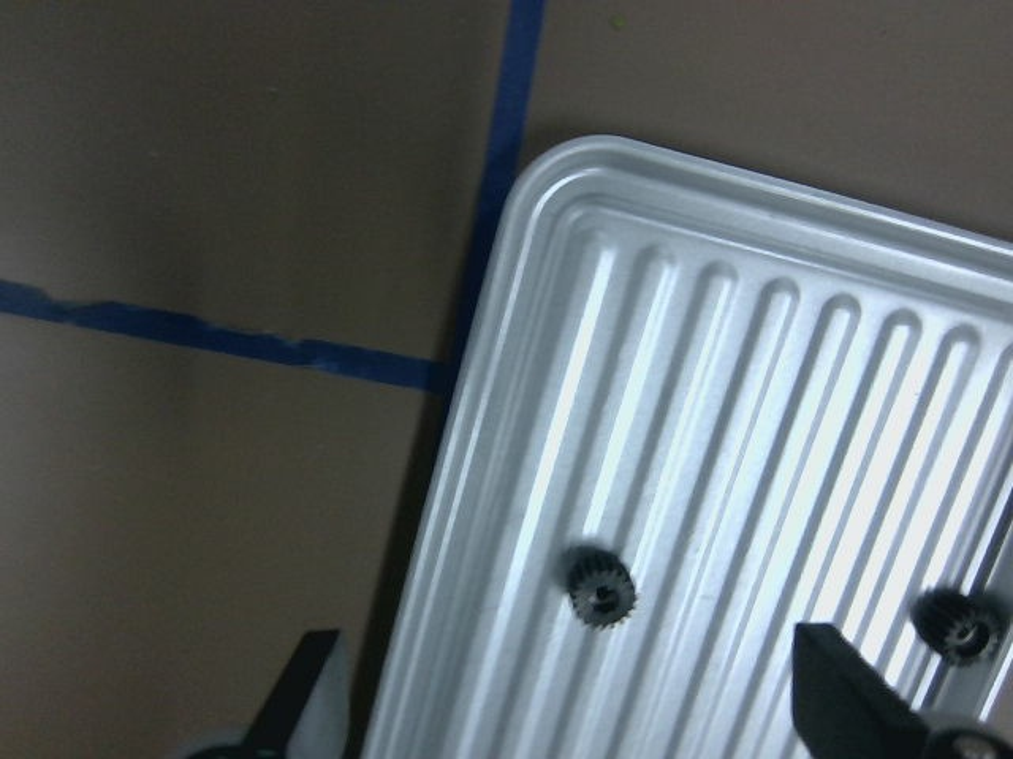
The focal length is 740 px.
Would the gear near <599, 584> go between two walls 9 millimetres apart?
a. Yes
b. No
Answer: b
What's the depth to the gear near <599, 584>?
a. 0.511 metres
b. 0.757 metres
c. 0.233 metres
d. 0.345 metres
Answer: c
